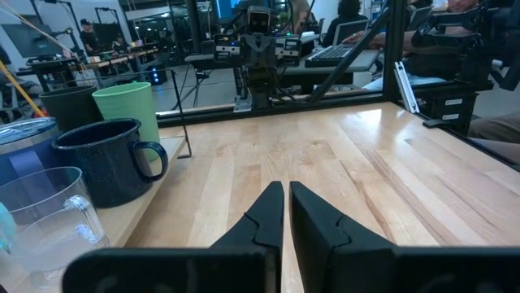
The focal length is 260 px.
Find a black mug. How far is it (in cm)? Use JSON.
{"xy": [100, 147], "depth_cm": 29.3}
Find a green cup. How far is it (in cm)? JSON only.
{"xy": [123, 101], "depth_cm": 37.8}
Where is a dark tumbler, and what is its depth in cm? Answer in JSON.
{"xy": [69, 102], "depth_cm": 38.1}
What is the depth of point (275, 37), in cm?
56.8
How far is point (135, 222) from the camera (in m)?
0.31
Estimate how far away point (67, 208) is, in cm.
21.2
